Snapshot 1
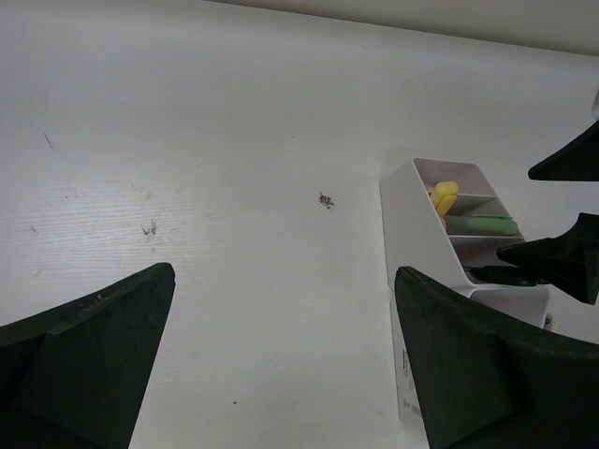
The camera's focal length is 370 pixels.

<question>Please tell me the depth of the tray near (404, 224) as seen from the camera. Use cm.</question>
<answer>40</answer>
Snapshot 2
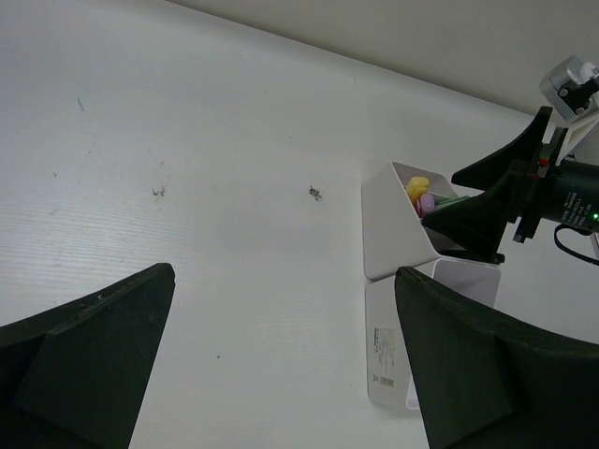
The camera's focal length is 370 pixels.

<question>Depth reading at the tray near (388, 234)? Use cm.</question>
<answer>44</answer>
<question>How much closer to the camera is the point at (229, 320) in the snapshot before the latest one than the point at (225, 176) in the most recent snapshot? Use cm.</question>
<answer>7</answer>
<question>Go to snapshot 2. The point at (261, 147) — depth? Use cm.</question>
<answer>48</answer>
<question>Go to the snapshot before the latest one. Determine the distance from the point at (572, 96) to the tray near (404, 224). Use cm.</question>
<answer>46</answer>
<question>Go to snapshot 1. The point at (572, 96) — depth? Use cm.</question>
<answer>61</answer>
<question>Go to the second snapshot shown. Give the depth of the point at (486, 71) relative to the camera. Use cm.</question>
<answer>65</answer>
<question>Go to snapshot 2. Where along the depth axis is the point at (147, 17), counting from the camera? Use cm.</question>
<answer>48</answer>
